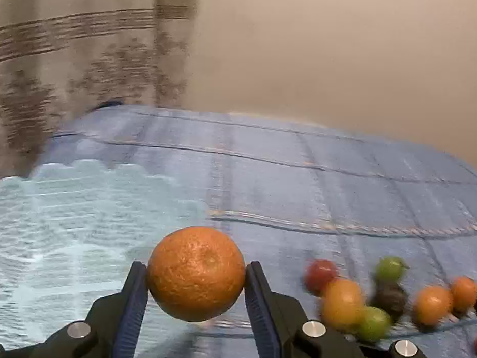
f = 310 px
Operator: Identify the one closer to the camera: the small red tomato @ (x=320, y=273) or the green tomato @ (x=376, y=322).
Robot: The green tomato.
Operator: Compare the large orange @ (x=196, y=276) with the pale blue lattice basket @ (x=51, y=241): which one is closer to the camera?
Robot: The large orange.
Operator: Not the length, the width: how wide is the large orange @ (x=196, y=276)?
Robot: About 0.035 m.
